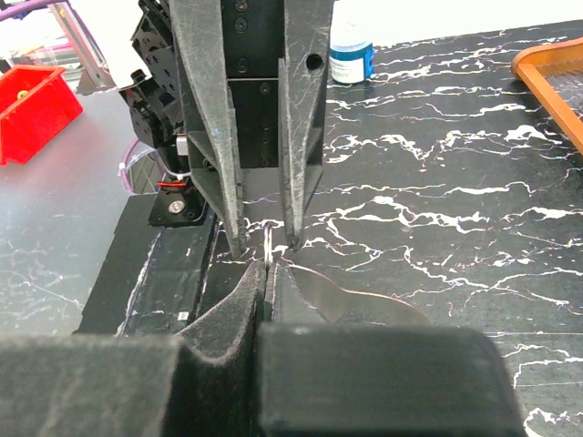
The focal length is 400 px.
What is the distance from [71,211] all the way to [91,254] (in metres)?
0.095

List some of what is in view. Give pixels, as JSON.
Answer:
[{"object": "keyring", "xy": [267, 242]}]

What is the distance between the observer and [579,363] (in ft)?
0.967

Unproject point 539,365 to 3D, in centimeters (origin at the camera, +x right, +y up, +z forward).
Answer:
(19.0, -11.3, 29.9)

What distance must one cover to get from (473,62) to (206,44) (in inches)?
21.12

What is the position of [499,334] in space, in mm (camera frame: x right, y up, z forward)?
(170, -95, 319)

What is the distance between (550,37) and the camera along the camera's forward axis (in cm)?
58.8

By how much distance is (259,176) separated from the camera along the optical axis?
0.497 metres

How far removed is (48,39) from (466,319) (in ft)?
3.169

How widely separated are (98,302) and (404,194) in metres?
0.347

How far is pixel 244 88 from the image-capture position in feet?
0.644

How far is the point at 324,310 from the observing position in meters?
0.359

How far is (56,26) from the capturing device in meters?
0.867

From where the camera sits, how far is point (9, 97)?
0.673m

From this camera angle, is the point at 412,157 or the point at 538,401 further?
the point at 412,157

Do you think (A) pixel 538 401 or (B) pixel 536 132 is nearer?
(A) pixel 538 401

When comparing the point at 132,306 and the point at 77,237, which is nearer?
the point at 132,306

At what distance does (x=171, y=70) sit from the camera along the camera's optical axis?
0.307m
